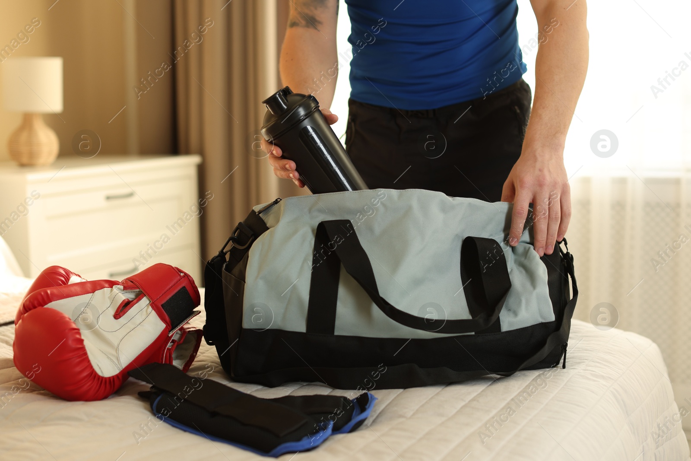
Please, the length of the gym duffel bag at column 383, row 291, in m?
0.50 m
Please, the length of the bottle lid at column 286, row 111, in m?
0.09 m
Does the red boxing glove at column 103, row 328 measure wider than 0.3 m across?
No
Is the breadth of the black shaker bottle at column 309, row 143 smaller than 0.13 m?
Yes
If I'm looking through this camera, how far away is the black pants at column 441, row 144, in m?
1.57 m
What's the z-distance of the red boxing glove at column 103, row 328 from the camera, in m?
1.19 m
